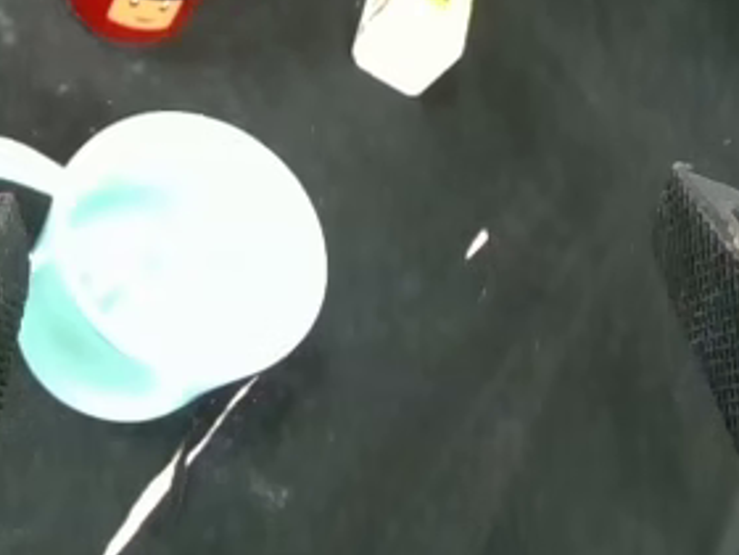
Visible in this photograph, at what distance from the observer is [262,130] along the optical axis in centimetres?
37.4

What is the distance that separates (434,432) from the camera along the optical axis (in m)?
0.369

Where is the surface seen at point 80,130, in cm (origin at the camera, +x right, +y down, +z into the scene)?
(-11.5, -5.8, 32.6)

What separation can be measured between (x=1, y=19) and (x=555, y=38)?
0.317 m

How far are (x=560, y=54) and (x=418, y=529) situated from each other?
29.3cm

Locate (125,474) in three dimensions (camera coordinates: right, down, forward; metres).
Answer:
(-0.085, 0.068, 0.292)

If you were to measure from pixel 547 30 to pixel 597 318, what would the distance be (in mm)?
175

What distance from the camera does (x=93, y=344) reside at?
22.3 cm

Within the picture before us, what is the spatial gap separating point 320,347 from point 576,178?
0.198m

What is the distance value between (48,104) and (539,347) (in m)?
0.248

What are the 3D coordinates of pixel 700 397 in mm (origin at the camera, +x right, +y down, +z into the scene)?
(171, 62, 470)

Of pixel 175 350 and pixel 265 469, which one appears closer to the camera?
pixel 175 350

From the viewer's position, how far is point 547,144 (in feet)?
1.551

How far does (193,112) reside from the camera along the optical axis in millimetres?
358

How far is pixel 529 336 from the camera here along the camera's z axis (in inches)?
16.41

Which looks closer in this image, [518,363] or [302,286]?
[302,286]

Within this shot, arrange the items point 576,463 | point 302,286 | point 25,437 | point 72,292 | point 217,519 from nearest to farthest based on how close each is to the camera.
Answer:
point 72,292 → point 302,286 → point 25,437 → point 217,519 → point 576,463

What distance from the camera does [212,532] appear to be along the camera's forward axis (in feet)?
0.990

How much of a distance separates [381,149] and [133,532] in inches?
8.23

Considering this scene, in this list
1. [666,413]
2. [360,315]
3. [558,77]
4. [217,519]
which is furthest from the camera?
[558,77]

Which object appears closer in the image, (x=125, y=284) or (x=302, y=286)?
(x=125, y=284)

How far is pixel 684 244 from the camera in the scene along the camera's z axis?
4.76 inches

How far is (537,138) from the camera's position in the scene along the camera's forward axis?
0.468 m
